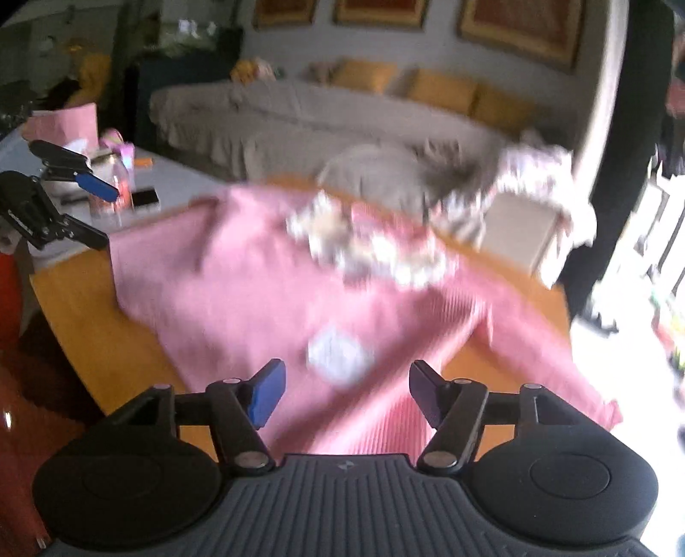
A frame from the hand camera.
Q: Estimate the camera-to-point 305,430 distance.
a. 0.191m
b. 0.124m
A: a
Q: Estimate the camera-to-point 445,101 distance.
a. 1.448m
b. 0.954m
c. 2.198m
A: a
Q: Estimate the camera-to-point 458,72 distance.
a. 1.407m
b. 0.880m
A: a
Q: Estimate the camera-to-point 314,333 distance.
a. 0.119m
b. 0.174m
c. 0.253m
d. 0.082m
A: c
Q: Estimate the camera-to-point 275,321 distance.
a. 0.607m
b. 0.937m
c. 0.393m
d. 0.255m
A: d
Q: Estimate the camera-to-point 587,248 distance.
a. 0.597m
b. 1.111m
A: b
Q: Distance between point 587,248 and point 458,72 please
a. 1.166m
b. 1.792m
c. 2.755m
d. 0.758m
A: a
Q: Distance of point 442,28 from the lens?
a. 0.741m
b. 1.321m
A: b
